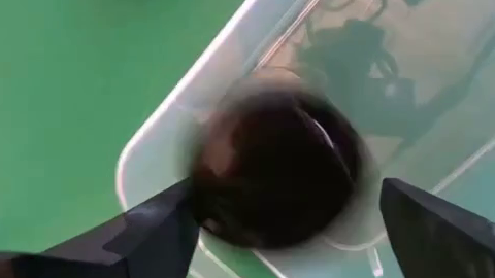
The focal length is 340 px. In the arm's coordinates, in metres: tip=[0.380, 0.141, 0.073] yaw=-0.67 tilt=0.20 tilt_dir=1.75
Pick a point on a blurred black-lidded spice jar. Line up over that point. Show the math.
Blurred black-lidded spice jar: at (274, 169)
Where the gripper would land: (292, 193)
Gap right in the picture ~ -0.004 m
Gap up in the picture ~ 0.013 m
Picture right, in the arm's axes = (cos(yaw), sin(yaw)) = (cos(-0.67), sin(-0.67)) = (0.784, -0.621)
Picture up, in the arm's axes = (-sin(yaw), cos(yaw)) = (0.621, 0.784)
Move = gap right * picture right + gap up * picture up = -0.004 * (0.784, -0.621) + 0.013 * (0.621, 0.784) = (0.005, 0.013) m
Goal = tip + move = (0.380, 0.141) + (0.005, 0.013) = (0.385, 0.154) m
Length of the move = sqrt(0.005**2 + 0.013**2) = 0.014 m
Lined up already (within 0.02 m)? 0.014 < 0.02, so yes
